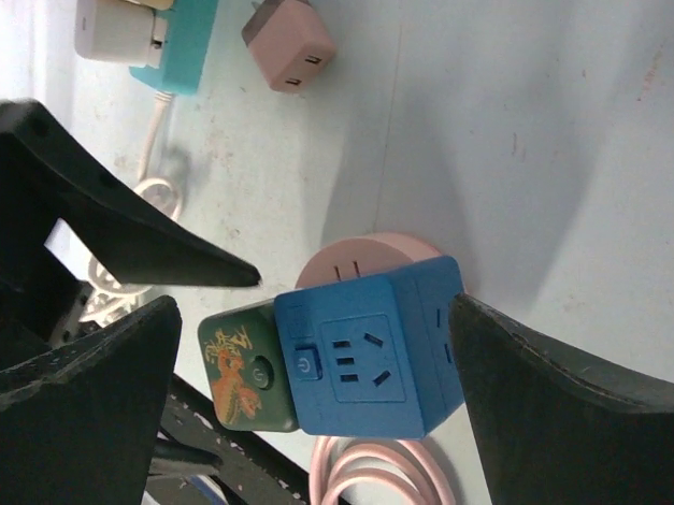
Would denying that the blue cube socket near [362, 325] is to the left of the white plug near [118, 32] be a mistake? No
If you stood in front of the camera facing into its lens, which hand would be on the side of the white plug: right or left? Right
